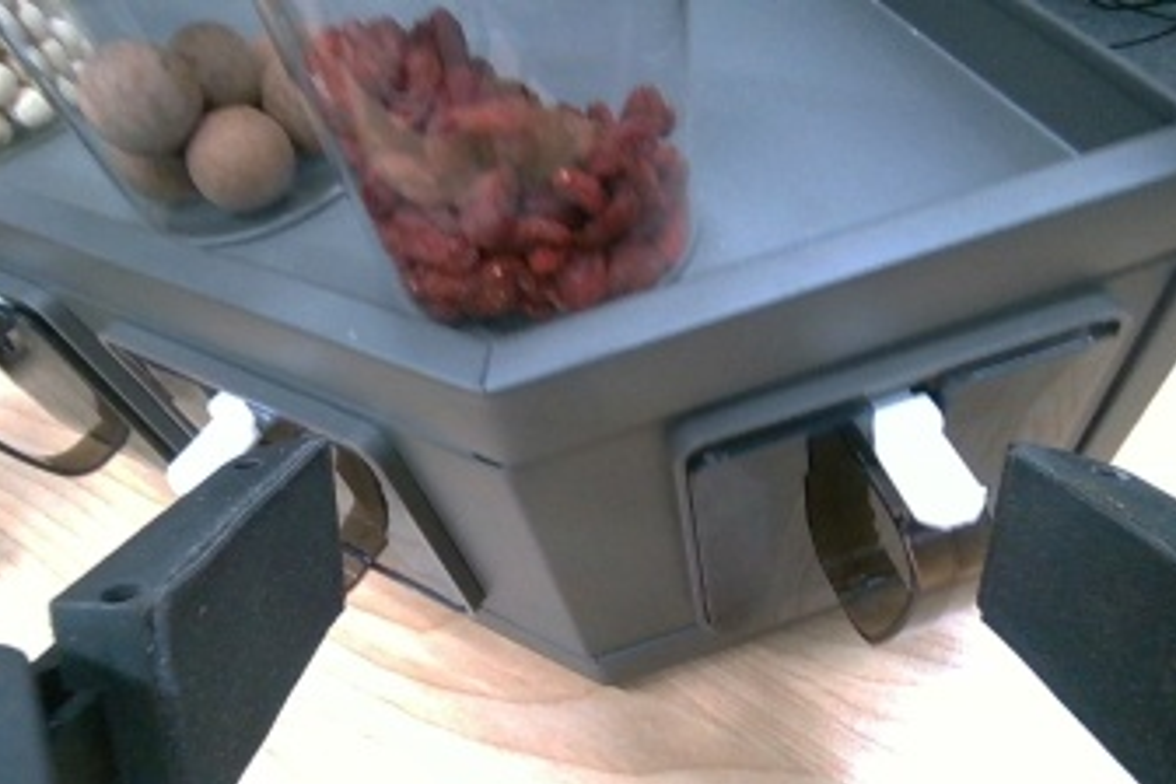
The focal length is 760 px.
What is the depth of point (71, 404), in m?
0.244
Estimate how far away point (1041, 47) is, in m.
0.151
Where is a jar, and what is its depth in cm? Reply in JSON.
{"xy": [498, 103], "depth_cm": 10.4}
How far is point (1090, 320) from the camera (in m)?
0.129
